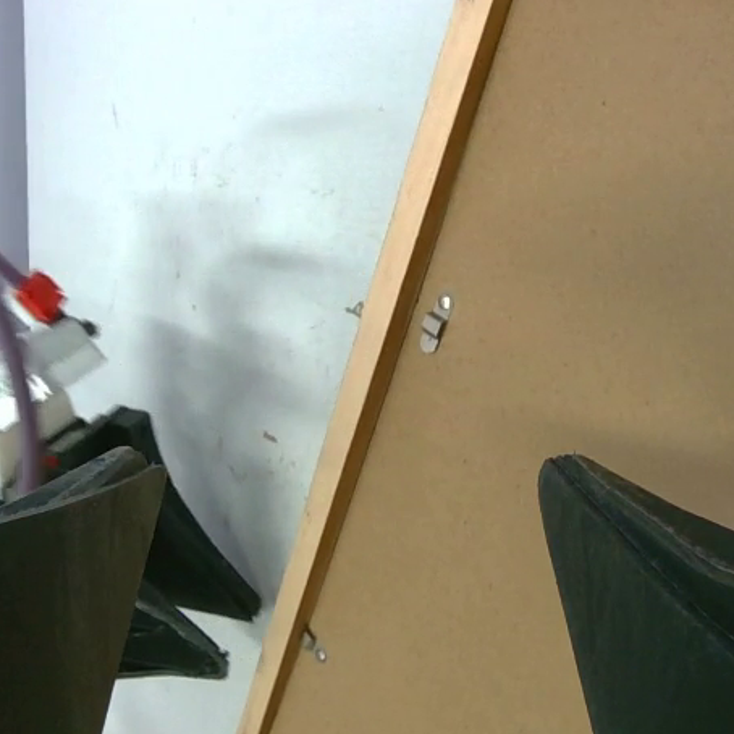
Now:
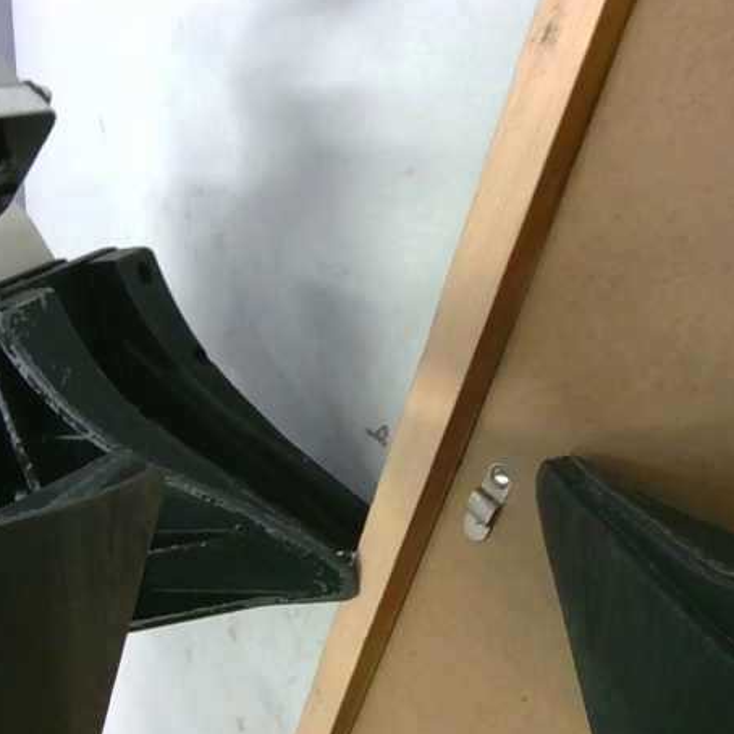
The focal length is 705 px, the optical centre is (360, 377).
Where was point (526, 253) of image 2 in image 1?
[458, 139]
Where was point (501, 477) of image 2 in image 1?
[445, 302]
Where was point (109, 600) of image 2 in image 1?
on the gripper
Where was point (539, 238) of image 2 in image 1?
[466, 130]
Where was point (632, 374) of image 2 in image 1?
[525, 206]
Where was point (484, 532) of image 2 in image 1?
[434, 345]
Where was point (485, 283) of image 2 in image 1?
[432, 161]
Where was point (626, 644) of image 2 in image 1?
on the gripper
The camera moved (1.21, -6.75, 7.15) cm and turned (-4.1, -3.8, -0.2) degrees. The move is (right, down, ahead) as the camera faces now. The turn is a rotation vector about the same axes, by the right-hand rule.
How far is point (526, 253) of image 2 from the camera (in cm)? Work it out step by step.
In image 1: (458, 139)
Lens distortion: small
Corrected for the turn = (458, 139) rotated by (4.1, 3.8, 0.2) degrees = (511, 79)
Parallax in y = 79 - 253 = -174 px
Pixels from centre = 79 - 377 = -298 px
Depth = (focal length × move down - pixels from centre × move ahead) / parallax = (705 × (-6.75) - (-298) × 7.15) / (-174) = (-4758.75 - (-2130.7)) / (-174) = -2628.05 / (-174) = 15.1 cm
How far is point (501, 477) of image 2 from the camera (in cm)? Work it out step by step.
In image 1: (445, 302)
Lens distortion: small
Corrected for the turn = (445, 302) rotated by (4.1, 3.8, 0.2) degrees = (494, 250)
Parallax in y = 250 - 477 = -227 px
Pixels from centre = 250 - 377 = -127 px
Depth = (focal length × move down - pixels from centre × move ahead) / parallax = (705 × (-6.75) - (-127) × 7.15) / (-227) = (-4758.75 - (-908.05)) / (-227) = -3850.7 / (-227) = 17.0 cm
